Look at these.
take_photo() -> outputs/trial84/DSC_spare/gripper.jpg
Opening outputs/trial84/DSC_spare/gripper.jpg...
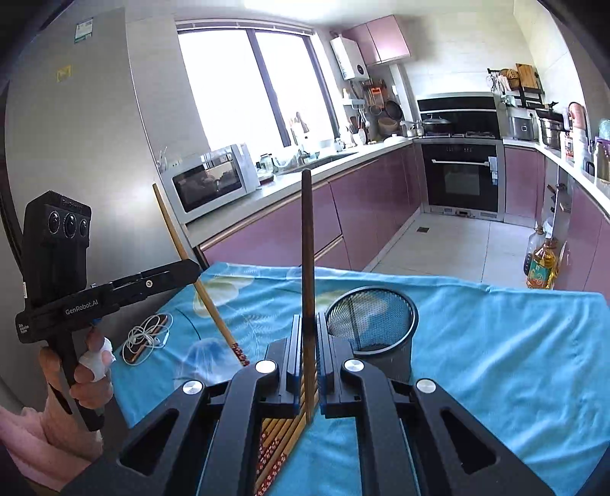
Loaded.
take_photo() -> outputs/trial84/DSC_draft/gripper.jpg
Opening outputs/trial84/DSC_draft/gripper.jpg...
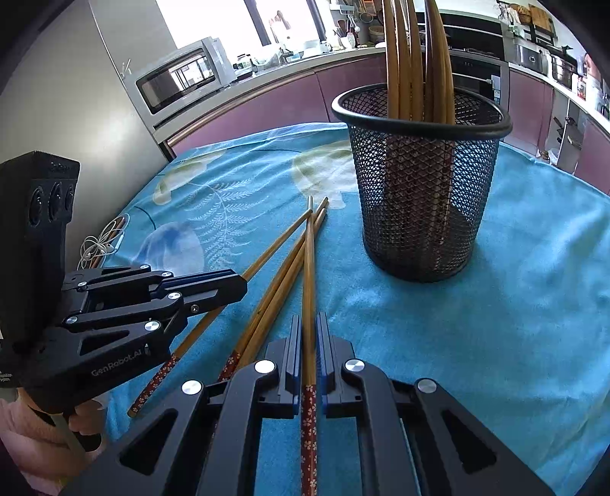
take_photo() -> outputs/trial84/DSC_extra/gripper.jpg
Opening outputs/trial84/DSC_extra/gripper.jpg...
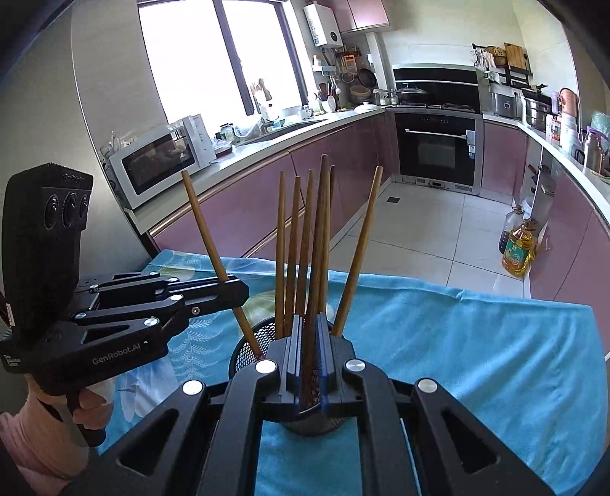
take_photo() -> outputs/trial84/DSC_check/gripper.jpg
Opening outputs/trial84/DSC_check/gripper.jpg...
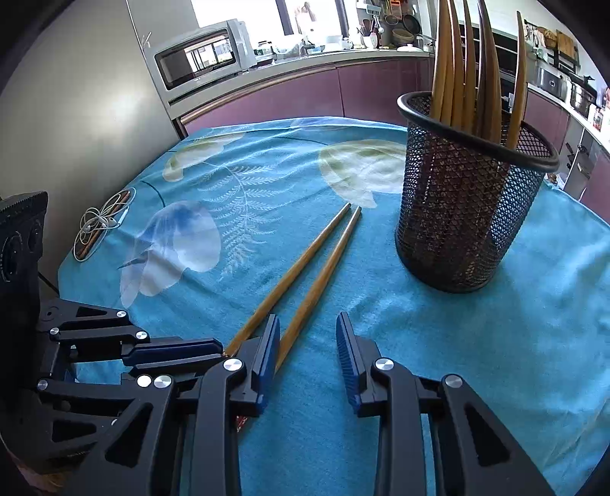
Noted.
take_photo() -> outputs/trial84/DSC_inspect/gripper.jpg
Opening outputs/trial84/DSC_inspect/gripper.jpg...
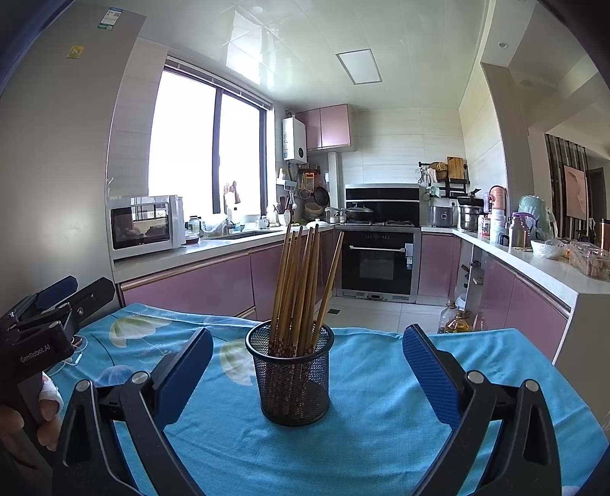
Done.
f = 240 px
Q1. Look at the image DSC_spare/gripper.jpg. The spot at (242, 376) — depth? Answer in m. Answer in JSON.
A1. {"estimate_m": 0.07}

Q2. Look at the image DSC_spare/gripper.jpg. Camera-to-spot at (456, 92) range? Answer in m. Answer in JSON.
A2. {"estimate_m": 1.55}

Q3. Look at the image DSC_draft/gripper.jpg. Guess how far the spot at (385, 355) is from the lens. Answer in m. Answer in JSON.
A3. {"estimate_m": 0.11}

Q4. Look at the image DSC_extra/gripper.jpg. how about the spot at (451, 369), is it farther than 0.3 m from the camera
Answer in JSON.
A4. {"estimate": false}

